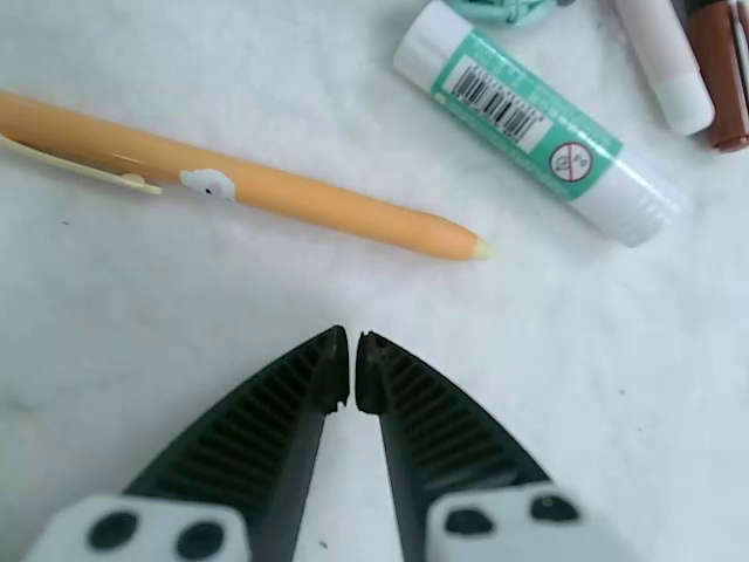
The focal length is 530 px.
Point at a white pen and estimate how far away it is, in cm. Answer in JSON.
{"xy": [661, 60], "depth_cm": 15.2}
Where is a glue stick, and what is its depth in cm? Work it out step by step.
Pixel: (538, 123)
Edge pixels: (408, 27), (661, 226)
Apparent span = sqrt((661 - 408)**2 + (226 - 27)**2) = 322 px
Actual span ~ 8.9 cm
Distance = focal length * actual span / apparent span = 530 * 8.9 / 322 = 14.6 cm
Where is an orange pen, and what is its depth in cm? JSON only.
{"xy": [235, 176], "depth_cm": 13.1}
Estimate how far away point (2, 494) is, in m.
0.131
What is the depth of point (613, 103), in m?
0.163
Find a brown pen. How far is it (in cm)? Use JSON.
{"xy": [716, 82], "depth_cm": 15.5}
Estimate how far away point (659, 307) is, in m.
0.161
